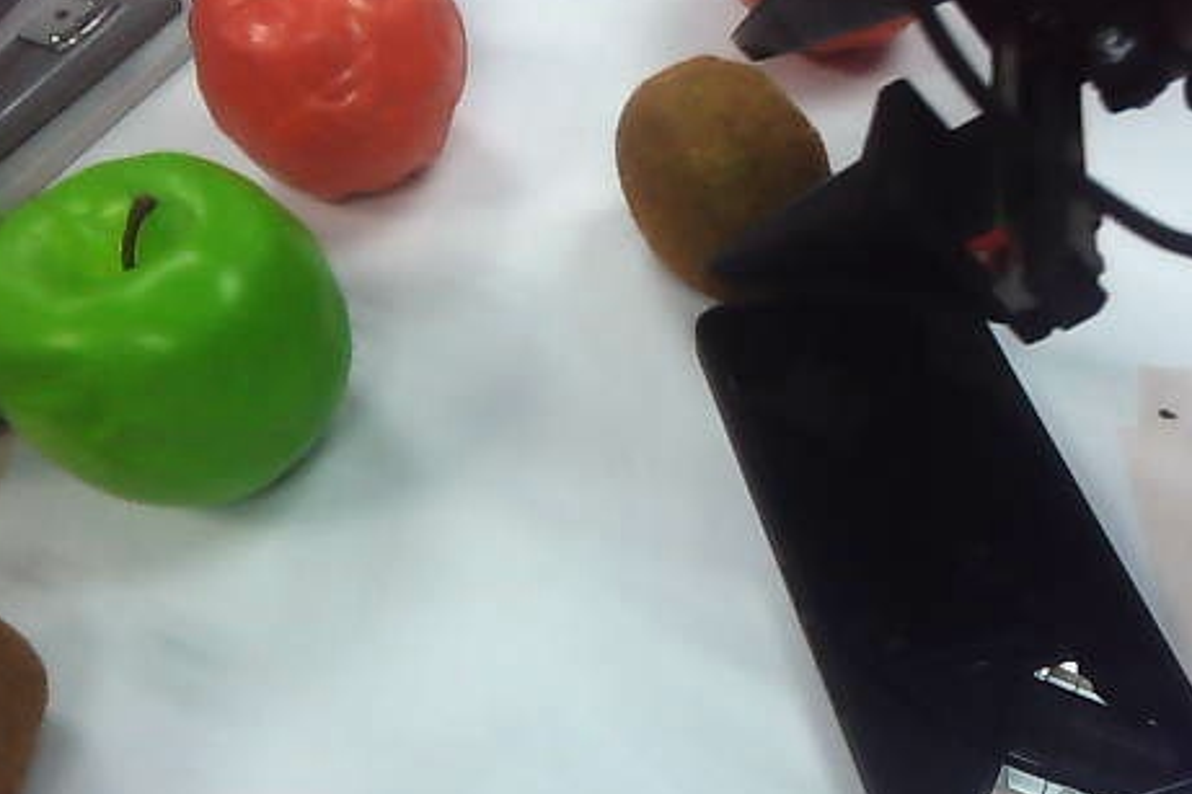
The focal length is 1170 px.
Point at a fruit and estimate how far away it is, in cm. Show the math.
Pixel: (161, 340)
Endpoints: (11, 420), (316, 246)
Span in pixels = √((316 − 11)² + (420 − 246)²) = 351 px
True span ≈ 7.7 cm
Distance from the camera = focal length × true span / span in pixels = 1170 × 7.7 / 351 = 25.7 cm
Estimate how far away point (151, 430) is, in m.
0.26
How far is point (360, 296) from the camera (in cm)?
34.3
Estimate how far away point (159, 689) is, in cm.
27.9
